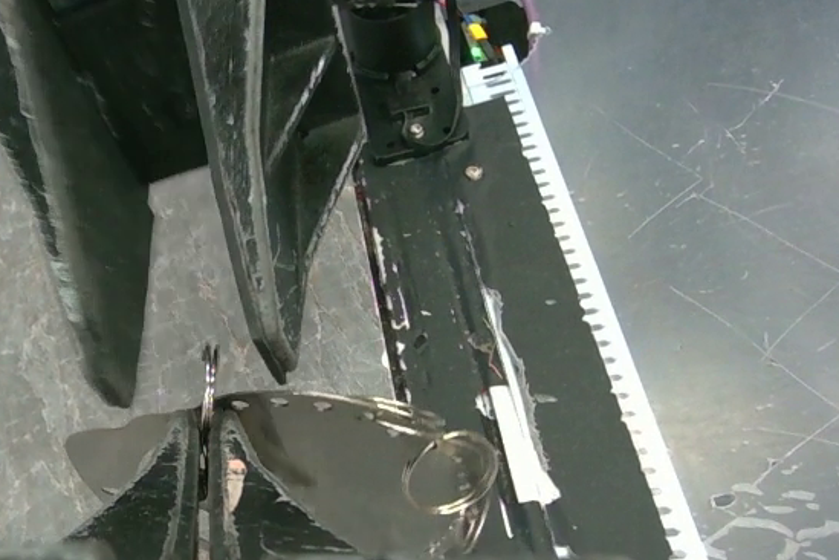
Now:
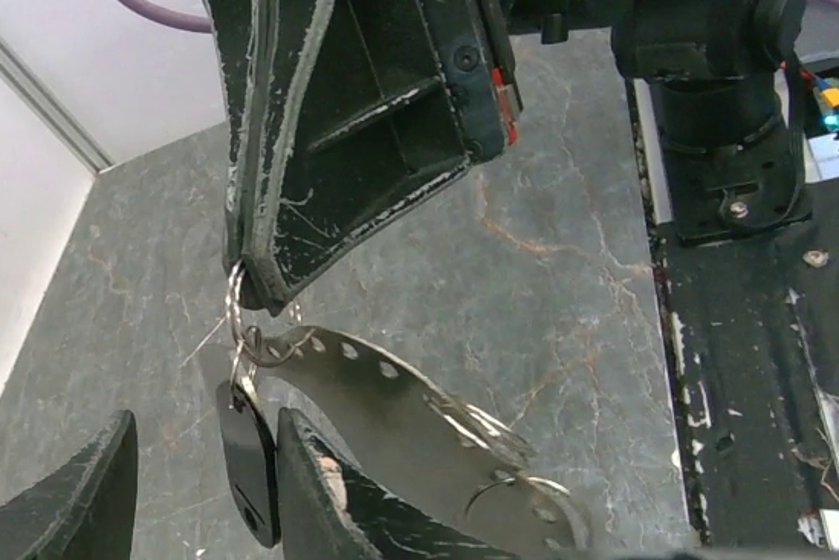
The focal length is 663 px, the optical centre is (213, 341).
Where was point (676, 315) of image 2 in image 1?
[376, 230]
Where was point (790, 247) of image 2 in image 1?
[456, 163]
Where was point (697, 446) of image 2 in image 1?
[400, 346]
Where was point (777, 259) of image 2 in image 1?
[447, 174]
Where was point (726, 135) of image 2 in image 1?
[403, 61]
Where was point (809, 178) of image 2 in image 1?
[465, 102]
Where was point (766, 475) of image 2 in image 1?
[451, 364]
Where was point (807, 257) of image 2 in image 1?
[468, 172]
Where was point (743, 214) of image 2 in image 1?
[420, 135]
